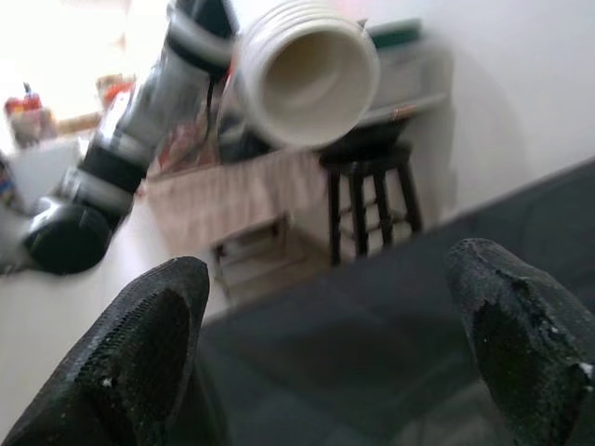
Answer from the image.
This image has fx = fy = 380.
| depth to the spot at pixel (62, 240) | 32.6 centimeters |
| depth to the spot at pixel (113, 346) | 6.2 centimeters |
| depth to the spot at pixel (379, 180) | 105.0 centimeters |
| depth to the spot at pixel (492, 32) | 83.8 centimeters |
| depth to the spot at pixel (456, 267) | 9.4 centimeters |
| depth to the spot at pixel (538, 410) | 6.5 centimeters |
| viewer distance to the spot at pixel (303, 329) | 33.6 centimeters |
| straight-line distance the spot at pixel (492, 32) to the spot at pixel (113, 346) | 100.4 centimeters |
